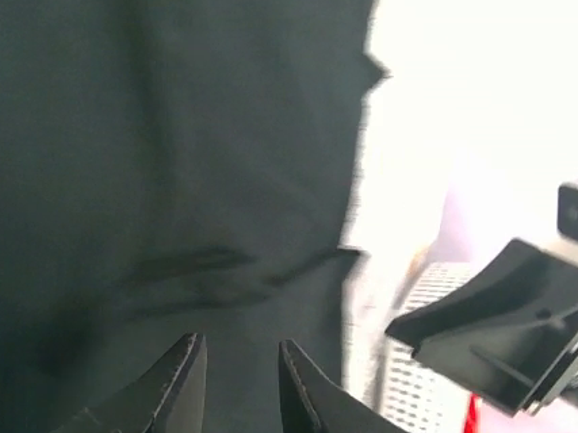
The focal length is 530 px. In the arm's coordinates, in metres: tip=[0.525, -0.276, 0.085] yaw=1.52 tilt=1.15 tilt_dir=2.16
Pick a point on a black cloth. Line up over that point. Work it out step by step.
Black cloth: at (149, 114)
Where the gripper would land: (93, 312)
Error right in the image ≈ 0.030 m
Error up in the image ≈ 0.063 m
Image right, in the arm's axes = (cos(yaw), sin(yaw)) = (cos(1.52), sin(1.52)) = (0.051, 0.999)
Image up, in the arm's axes = (-sin(yaw), cos(yaw)) = (-0.999, 0.051)
Move = error right · image right + error up · image up = 0.030 · (0.051, 0.999) + 0.063 · (-0.999, 0.051) = (-0.061, 0.033) m
New position = tip + move = (0.525, -0.276) + (-0.061, 0.033) = (0.464, -0.243) m
Length of the move = √((-0.061)² + 0.033²) = 0.069 m
Lined up to begin with (within 0.02 m)? 0.069 ≥ 0.02, so no
